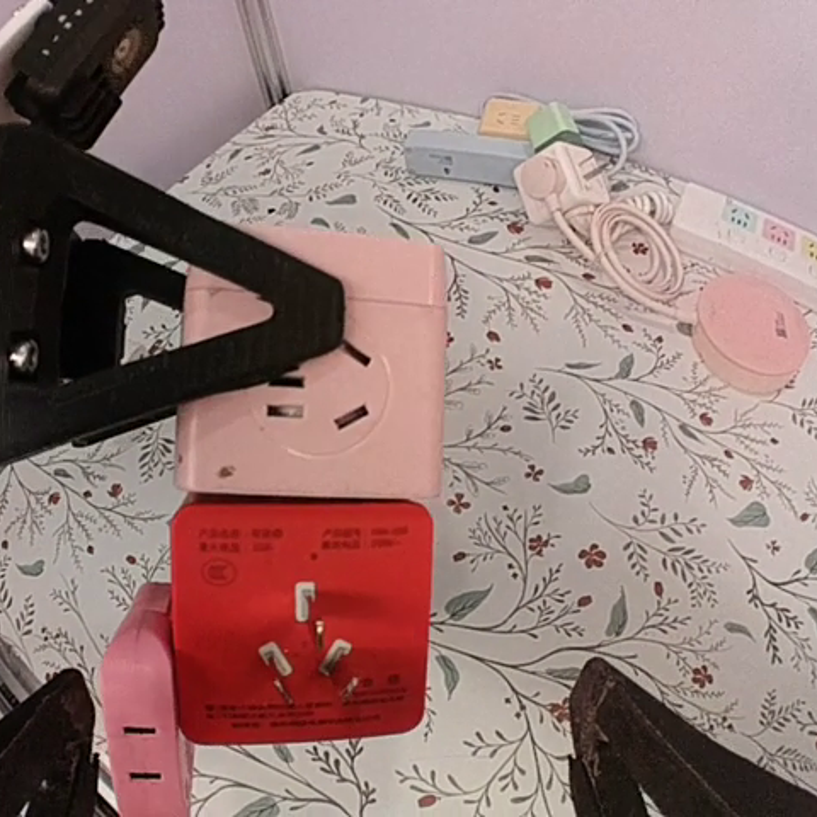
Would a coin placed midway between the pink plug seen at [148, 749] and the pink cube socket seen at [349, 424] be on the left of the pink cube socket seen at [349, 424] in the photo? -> Yes
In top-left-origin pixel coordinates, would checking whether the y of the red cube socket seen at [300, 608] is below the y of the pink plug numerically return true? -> Yes
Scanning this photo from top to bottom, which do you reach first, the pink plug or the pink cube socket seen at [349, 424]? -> The pink cube socket
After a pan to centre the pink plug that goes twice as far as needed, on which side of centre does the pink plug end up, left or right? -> Right
